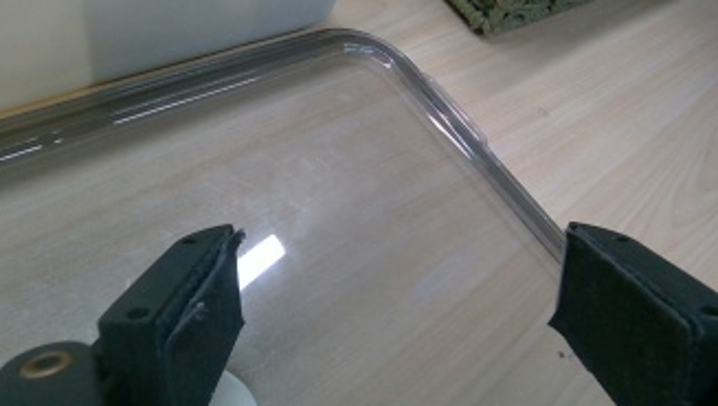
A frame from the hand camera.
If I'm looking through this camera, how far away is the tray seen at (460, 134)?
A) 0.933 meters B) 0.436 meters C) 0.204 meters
C
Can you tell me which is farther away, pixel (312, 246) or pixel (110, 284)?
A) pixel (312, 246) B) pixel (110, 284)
A
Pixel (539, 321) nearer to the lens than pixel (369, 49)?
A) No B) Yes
B
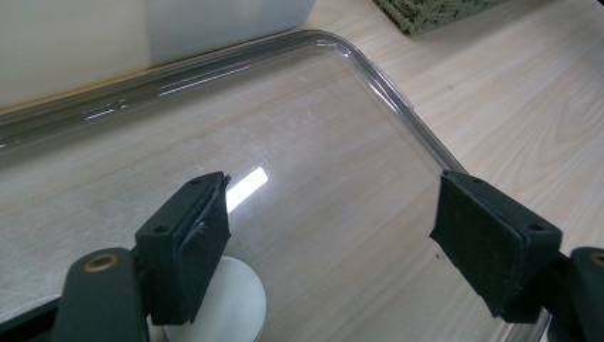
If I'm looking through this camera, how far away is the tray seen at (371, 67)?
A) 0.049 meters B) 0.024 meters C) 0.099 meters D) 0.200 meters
D
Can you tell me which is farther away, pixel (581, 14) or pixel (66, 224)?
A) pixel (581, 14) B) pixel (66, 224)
A
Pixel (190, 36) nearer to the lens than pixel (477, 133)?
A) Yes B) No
A
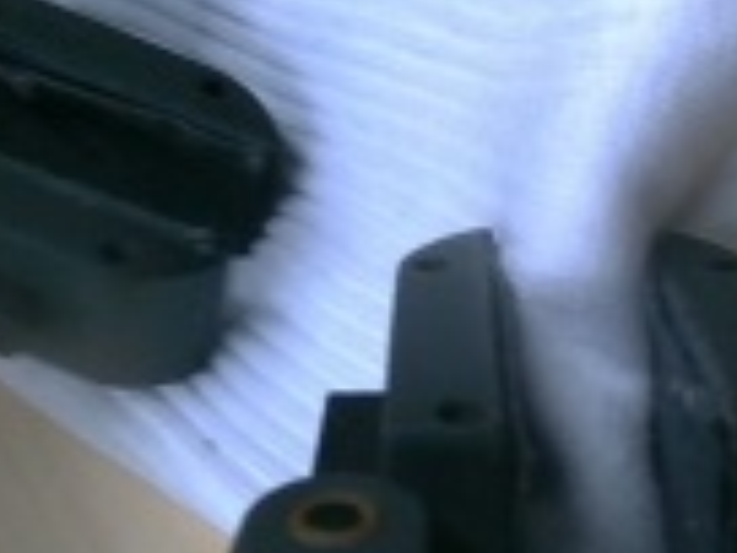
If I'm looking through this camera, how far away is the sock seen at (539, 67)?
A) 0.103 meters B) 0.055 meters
A
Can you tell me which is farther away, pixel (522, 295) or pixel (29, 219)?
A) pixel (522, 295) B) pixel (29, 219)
B
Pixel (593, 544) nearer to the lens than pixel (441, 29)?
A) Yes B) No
A
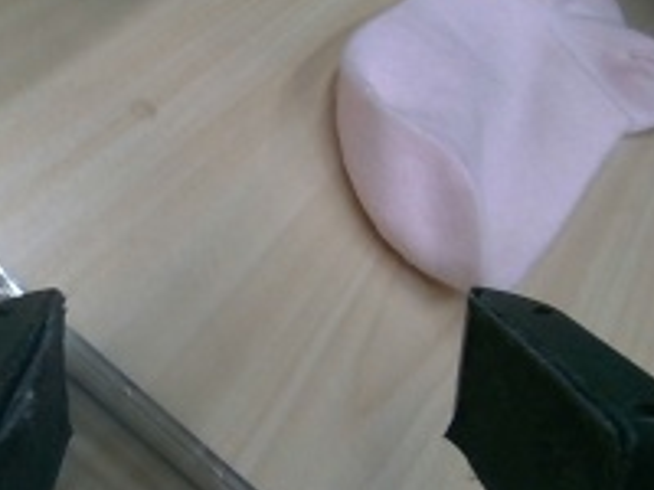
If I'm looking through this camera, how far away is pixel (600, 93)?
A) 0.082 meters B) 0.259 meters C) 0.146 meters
B
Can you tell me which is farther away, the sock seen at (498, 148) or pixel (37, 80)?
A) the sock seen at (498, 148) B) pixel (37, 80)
A
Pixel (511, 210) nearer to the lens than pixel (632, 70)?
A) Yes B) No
A
